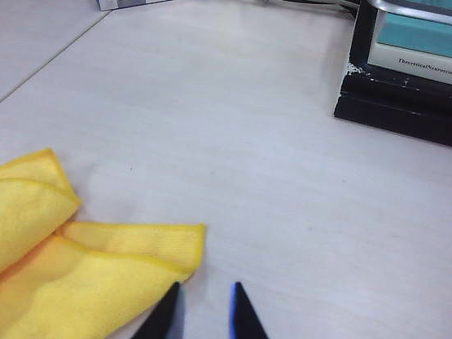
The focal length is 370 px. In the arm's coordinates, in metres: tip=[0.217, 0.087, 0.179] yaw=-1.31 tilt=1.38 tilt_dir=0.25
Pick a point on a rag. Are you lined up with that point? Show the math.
Rag: pixel (75, 274)
Where the gripper would land, going straight down: below the picture
Error right in the picture ≈ -0.092 m
Error up in the picture ≈ 0.071 m
Picture right, in the arm's axes = (cos(yaw), sin(yaw)) = (cos(-1.31), sin(-1.31)) = (0.258, -0.966)
Picture up, in the arm's axes = (-sin(yaw), cos(yaw)) = (0.966, 0.258)
Move = error right × picture right + error up × picture up = -0.092 × (0.258, -0.966) + 0.071 × (0.966, 0.258) = (0.045, 0.107) m
Goal = tip + move = (0.217, 0.087) + (0.045, 0.107) = (0.262, 0.194) m
Length of the move = √(0.045² + 0.107²) = 0.116 m
Lined up (within 0.02 m)? 0.116 ≥ 0.02, so no
